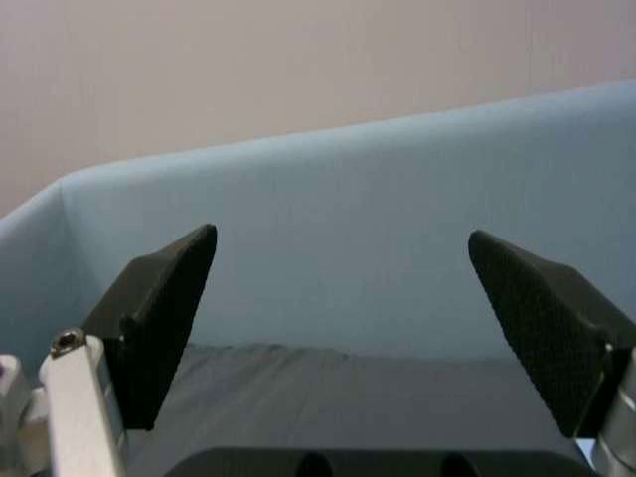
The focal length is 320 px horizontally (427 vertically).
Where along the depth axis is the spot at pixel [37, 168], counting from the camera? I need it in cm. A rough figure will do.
102
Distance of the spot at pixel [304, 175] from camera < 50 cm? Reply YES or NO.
NO
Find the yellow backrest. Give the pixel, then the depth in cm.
not found
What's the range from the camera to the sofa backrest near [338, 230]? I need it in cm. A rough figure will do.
66
